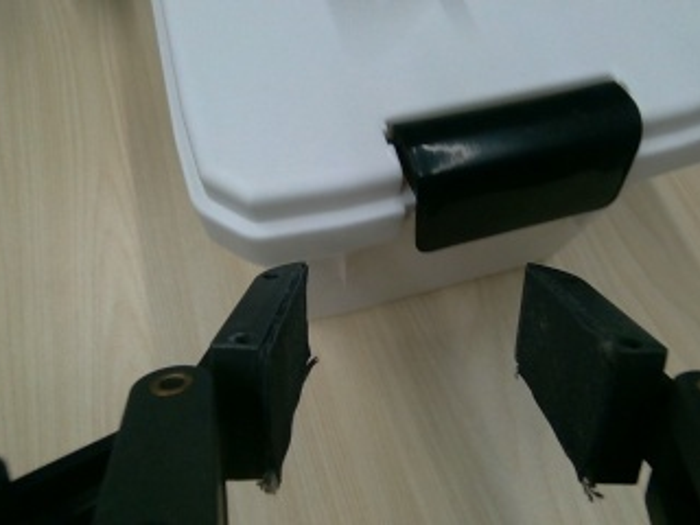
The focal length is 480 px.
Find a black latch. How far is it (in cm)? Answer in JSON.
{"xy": [517, 165], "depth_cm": 12.8}
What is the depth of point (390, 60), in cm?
13.6
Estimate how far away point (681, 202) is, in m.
0.292
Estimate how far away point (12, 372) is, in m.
0.239
